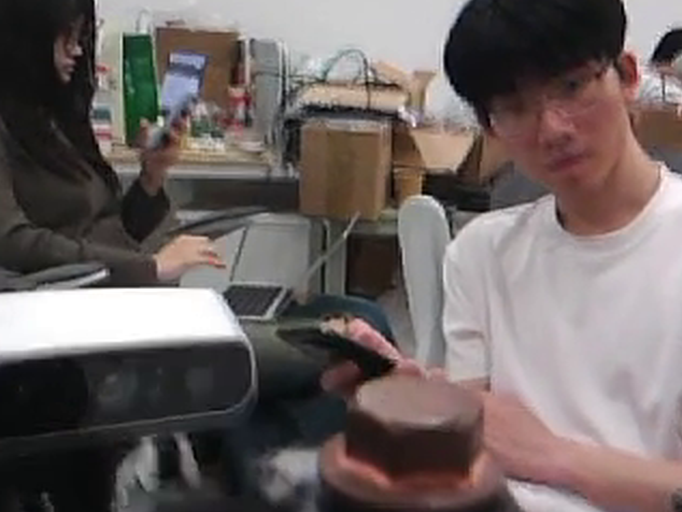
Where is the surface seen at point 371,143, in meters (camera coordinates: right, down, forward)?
(0.060, -0.222, 2.046)

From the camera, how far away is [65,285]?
238 mm

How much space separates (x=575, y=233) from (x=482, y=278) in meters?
0.13

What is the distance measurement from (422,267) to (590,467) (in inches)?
24.66

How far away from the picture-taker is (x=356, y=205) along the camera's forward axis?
2.06m

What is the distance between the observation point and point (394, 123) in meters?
2.22

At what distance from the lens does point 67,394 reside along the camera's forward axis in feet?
0.72

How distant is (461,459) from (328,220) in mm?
1991

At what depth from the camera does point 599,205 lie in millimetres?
995

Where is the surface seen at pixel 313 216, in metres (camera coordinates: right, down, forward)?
(-0.056, -0.080, 2.097)

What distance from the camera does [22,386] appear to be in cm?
21.4

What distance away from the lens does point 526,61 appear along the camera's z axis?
923mm

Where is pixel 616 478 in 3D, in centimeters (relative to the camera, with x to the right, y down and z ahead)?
(24.0, 19.4, 88.6)

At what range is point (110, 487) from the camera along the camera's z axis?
0.25 metres

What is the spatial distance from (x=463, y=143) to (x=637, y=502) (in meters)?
1.34

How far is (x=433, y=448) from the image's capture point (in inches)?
3.97

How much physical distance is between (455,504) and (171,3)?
346.8 cm

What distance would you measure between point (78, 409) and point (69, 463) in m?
0.02
